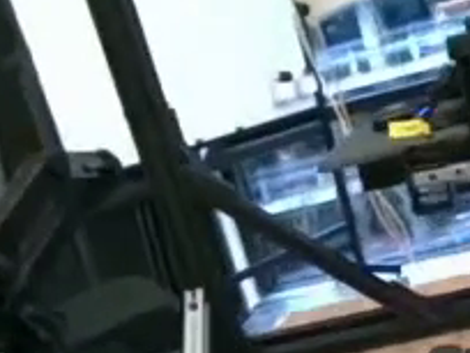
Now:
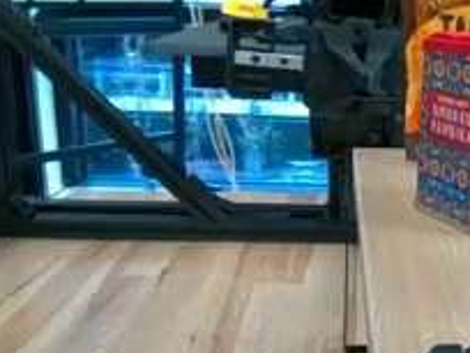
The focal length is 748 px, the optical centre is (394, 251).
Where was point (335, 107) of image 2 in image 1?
out of view
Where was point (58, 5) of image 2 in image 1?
[222, 139]
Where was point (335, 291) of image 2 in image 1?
out of view
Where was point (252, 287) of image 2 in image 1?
out of view
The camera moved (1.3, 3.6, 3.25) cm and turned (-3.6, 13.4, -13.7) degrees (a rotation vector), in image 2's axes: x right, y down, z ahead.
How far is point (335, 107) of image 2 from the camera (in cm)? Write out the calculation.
Match in image 1: out of view, so can't triangulate
Depth by eye ~ 51.4 cm
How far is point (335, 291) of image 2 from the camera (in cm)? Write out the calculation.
Match in image 1: out of view, so can't triangulate
Depth by eye ~ 63.4 cm
